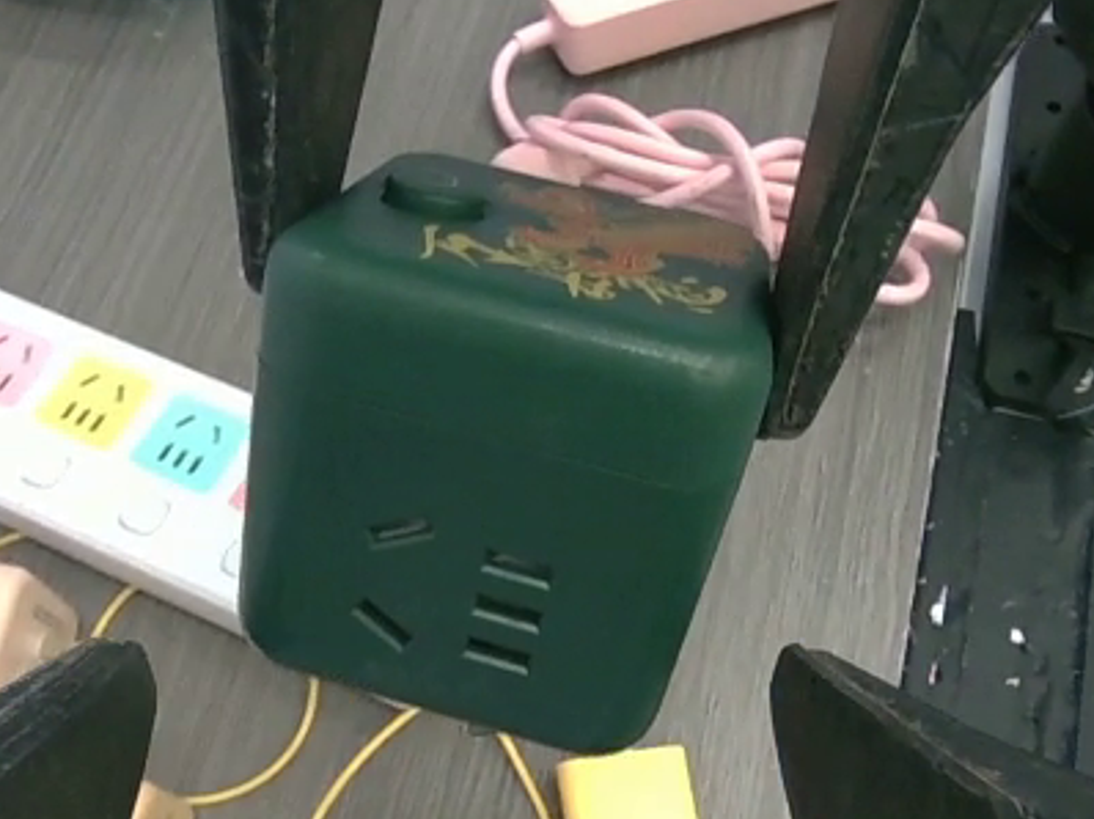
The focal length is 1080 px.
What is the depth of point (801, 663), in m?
0.14
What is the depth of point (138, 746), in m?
0.14
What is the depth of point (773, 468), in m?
0.41
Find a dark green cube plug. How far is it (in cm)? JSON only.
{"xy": [515, 383], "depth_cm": 11.3}
